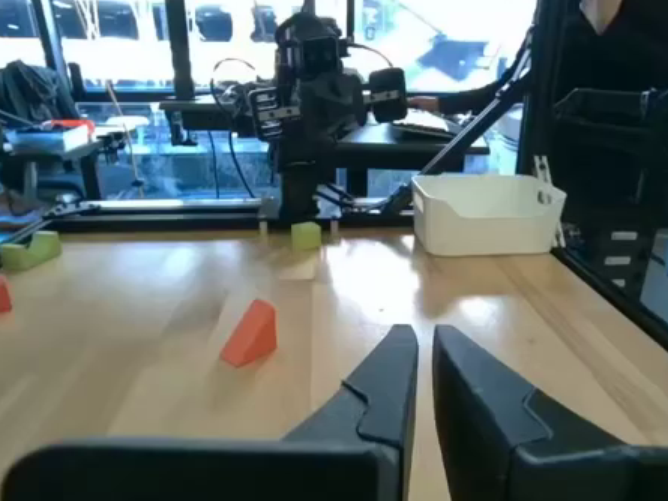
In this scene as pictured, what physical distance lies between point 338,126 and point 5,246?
0.43 meters

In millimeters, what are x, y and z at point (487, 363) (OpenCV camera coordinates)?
(26, 19, 80)

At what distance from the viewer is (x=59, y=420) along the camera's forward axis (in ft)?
1.20

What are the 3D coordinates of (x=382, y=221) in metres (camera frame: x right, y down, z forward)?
(0.078, -0.046, 0.769)

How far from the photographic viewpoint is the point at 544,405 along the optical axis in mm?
65

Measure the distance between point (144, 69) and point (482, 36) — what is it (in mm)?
2119

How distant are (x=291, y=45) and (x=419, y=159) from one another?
0.59 m

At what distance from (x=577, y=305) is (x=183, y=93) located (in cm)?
105.2

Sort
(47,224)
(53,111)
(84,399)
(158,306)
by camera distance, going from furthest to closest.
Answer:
(53,111) > (47,224) > (158,306) > (84,399)

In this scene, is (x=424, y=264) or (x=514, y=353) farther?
(x=424, y=264)

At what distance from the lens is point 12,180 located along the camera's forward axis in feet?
9.21

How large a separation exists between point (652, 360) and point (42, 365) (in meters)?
0.53

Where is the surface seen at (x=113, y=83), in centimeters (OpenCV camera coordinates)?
(-128.7, -98.3, 300.3)

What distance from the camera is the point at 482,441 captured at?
2.58 inches

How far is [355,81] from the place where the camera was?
1.894 feet

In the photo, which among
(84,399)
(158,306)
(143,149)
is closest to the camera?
(84,399)

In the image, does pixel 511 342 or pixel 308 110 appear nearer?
pixel 511 342

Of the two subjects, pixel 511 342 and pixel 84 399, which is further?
pixel 511 342

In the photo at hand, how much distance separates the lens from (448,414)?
85 millimetres

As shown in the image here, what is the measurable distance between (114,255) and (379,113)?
39.5 centimetres

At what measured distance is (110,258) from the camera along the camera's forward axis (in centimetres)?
66.2

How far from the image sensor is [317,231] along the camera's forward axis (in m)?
0.69

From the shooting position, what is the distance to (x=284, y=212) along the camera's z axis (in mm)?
744
